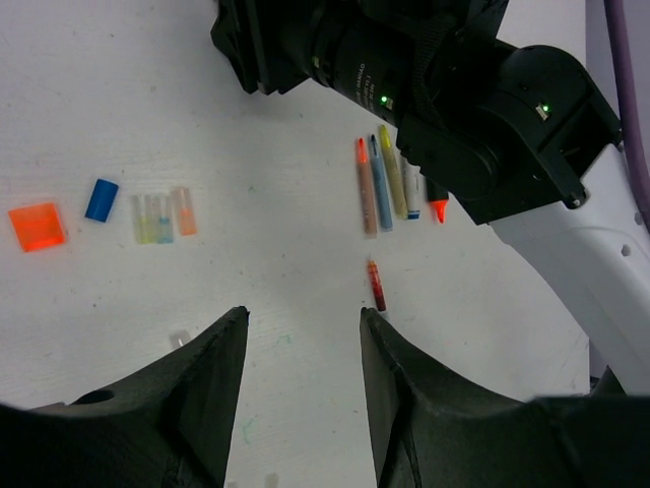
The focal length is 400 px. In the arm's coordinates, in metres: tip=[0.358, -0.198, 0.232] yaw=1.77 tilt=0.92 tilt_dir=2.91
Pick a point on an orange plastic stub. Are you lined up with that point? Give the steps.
Orange plastic stub: at (37, 226)
Where the gripper would land, going straight down: (194, 267)
Gap right in the picture ≈ -0.109 m
Gap up in the picture ≈ 0.034 m
Picture right, in the arm's axes = (cos(yaw), sin(yaw)) = (cos(1.77), sin(1.77)) = (-0.198, 0.980)
Picture up, in the arm's axes = (-sin(yaw), cos(yaw)) = (-0.980, -0.198)
Move = gap right × picture right + gap up × picture up = -0.109 × (-0.198, 0.980) + 0.034 × (-0.980, -0.198) = (-0.012, -0.114) m
Target = tip + move = (0.358, -0.198) + (-0.012, -0.114) = (0.346, -0.312) m
Distance to move = √((-0.012)² + (-0.114)²) = 0.115 m
Lined up (within 0.02 m)? 0.115 ≥ 0.02, so no
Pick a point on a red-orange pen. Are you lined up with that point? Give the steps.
Red-orange pen: at (362, 155)
Where the gripper would land, going straight down: (194, 267)
Gap right in the picture ≈ 0.170 m
Gap up in the picture ≈ 0.113 m
Picture right, in the arm's axes = (cos(yaw), sin(yaw)) = (cos(1.77), sin(1.77)) = (-0.198, 0.980)
Picture up, in the arm's axes = (-sin(yaw), cos(yaw)) = (-0.980, -0.198)
Move = gap right × picture right + gap up × picture up = 0.170 × (-0.198, 0.980) + 0.113 × (-0.980, -0.198) = (-0.144, 0.144) m
Target = tip + move = (0.358, -0.198) + (-0.144, 0.144) = (0.214, -0.054) m
Distance to move = √((-0.144)² + 0.144²) = 0.204 m
Lined up (within 0.02 m)? 0.204 ≥ 0.02, so no
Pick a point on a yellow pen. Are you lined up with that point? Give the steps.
Yellow pen: at (393, 173)
Where the gripper would land, going straight down: (194, 267)
Gap right in the picture ≈ 0.212 m
Gap up in the picture ≈ 0.097 m
Picture right, in the arm's axes = (cos(yaw), sin(yaw)) = (cos(1.77), sin(1.77)) = (-0.198, 0.980)
Picture up, in the arm's axes = (-sin(yaw), cos(yaw)) = (-0.980, -0.198)
Move = gap right × picture right + gap up × picture up = 0.212 × (-0.198, 0.980) + 0.097 × (-0.980, -0.198) = (-0.137, 0.189) m
Target = tip + move = (0.358, -0.198) + (-0.137, 0.189) = (0.221, -0.009) m
Distance to move = √((-0.137)² + 0.189²) = 0.233 m
Lined up (within 0.02 m)? 0.233 ≥ 0.02, so no
